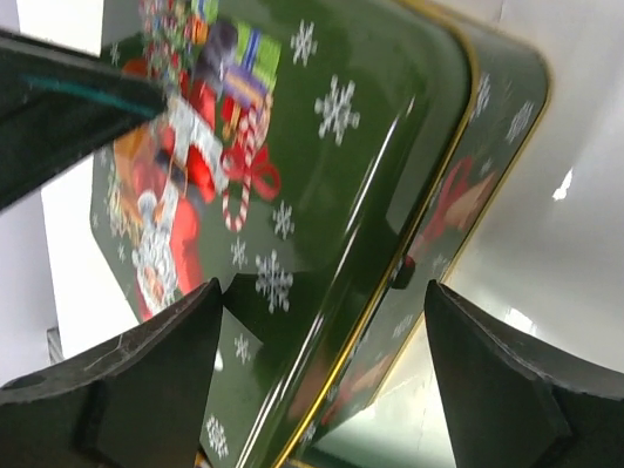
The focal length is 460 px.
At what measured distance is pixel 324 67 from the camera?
104 millimetres

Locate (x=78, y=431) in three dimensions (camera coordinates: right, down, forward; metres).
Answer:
(-0.033, 0.028, 0.065)

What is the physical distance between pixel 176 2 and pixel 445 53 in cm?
9.9

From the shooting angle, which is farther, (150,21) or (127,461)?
(150,21)

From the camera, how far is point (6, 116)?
0.143m

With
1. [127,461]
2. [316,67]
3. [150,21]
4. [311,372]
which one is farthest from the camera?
[150,21]

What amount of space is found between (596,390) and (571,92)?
0.088 meters

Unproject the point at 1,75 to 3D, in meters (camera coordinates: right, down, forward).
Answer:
(-0.093, -0.047, 0.139)

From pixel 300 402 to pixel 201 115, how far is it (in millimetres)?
94

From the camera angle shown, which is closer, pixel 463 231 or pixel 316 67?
pixel 316 67

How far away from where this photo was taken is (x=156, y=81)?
6.49 inches

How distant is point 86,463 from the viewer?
6.8 centimetres

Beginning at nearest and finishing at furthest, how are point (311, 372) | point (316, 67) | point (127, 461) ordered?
point (127, 461), point (316, 67), point (311, 372)

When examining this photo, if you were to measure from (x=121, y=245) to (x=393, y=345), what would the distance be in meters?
0.134

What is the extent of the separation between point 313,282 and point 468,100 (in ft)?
0.185

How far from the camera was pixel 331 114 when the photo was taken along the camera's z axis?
0.105m

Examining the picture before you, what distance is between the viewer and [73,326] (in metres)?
0.600

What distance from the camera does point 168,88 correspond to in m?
0.159

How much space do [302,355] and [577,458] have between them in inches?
2.99

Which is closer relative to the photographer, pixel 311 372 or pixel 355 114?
pixel 355 114

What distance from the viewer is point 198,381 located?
123 mm

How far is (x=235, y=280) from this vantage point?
14.4 centimetres

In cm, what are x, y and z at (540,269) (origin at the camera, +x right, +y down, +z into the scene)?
(6.9, 1.1, 13.6)
